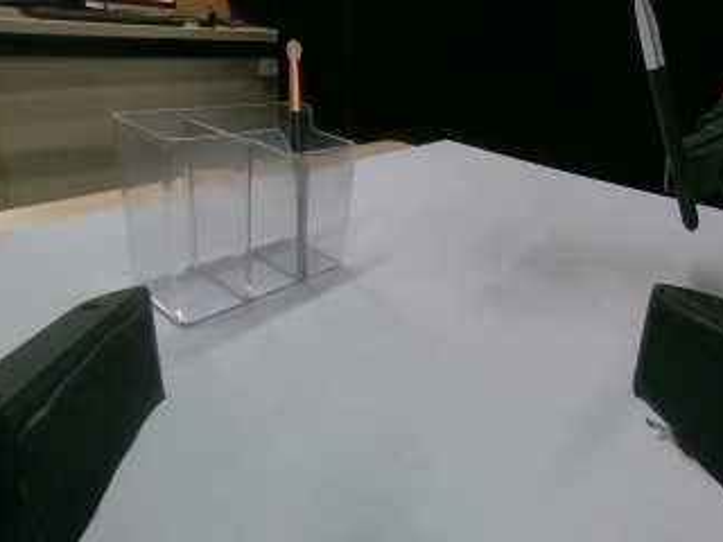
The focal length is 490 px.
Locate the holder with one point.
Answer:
(238, 204)

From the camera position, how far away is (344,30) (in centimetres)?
146.4

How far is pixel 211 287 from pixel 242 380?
0.060m

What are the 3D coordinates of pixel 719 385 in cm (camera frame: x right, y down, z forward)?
(5.2, 1.6, 7.2)

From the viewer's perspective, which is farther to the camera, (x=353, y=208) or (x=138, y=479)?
(x=353, y=208)

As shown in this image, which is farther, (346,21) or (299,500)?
(346,21)

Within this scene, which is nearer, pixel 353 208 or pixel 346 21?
pixel 353 208

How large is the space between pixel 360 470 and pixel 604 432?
11.8 cm

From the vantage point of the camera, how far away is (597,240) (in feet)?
1.467

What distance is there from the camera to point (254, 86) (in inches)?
69.65

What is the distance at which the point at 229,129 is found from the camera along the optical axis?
0.950 ft

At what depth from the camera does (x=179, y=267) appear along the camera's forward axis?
9.60 inches

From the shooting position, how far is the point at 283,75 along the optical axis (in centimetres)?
138.1

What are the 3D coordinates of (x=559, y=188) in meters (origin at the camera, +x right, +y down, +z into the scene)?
(0.231, -0.097, 0.578)

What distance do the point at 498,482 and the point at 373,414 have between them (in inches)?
2.27

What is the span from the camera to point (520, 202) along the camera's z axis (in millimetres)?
519

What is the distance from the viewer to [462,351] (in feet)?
0.883

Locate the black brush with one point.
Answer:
(663, 107)

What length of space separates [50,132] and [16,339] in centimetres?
133.0
